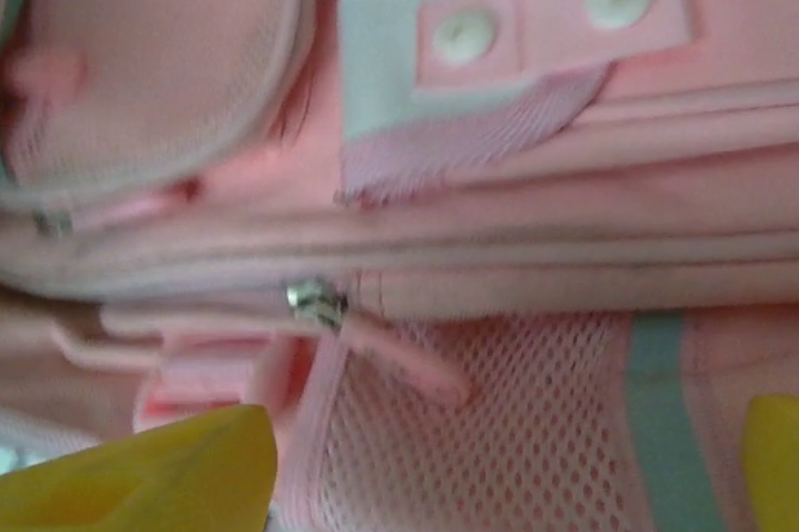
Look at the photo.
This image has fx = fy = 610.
Estimate the straight-line distance from the gripper tips to the bag located at (468, 247). 4.0 centimeters
How far do I need to slide sideways to line up with the metal zip slider located at (369, 335)? 2.6 centimeters to the left
What is the depth gap between the gripper fingertips and the metal zip slider located at (369, 335), along the approach direction only? 2.8 centimeters
